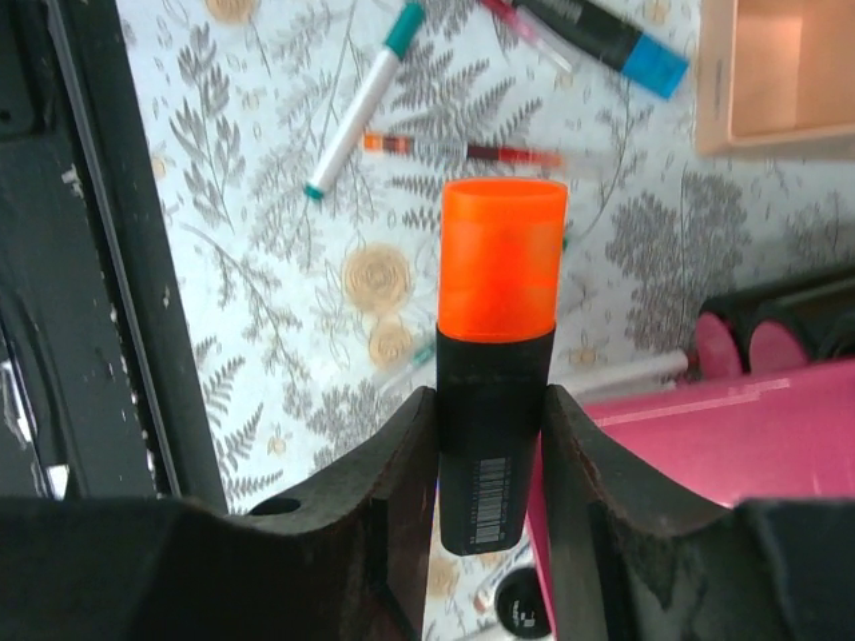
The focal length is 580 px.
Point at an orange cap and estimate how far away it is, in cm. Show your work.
Position in the image: (501, 212)
Endpoints: (441, 257), (559, 264)
Span in the image = √((559 - 441)² + (264 - 257)²) = 118 px
True span ≈ 2.5 cm
Distance = focal length · true span / span in the image = 580 · 2.5 / 118 = 12.3 cm
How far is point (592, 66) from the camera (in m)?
0.334
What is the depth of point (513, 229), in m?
0.115
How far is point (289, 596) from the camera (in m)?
0.045
